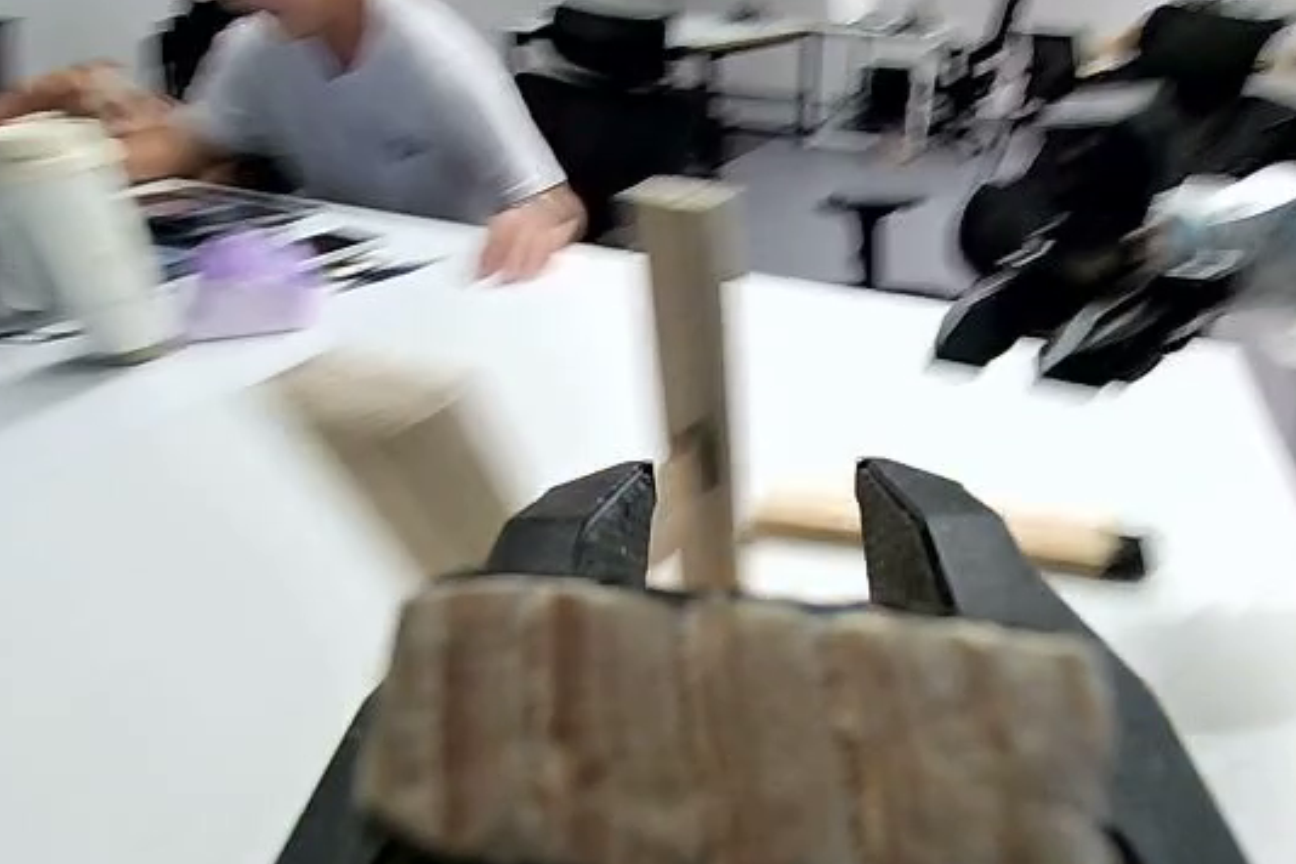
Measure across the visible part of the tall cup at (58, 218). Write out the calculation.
Actual size ≈ 17.8 cm
Edges: (26, 121), (104, 358)
Size in pixels = √((104 − 26)² + (358 − 121)²) = 250 px
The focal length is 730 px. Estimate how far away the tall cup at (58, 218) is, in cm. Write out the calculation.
Distance = focal length × actual size / size in pixels = 730 × 17.8 / 250 = 52.0 cm
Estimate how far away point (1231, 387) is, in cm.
59.3
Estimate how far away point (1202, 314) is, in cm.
30.0
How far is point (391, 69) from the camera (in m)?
0.910
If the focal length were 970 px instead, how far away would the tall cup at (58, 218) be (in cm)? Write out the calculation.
Distance = focal length × actual size / size in pixels = 970 × 17.8 / 250 = 69.1 cm
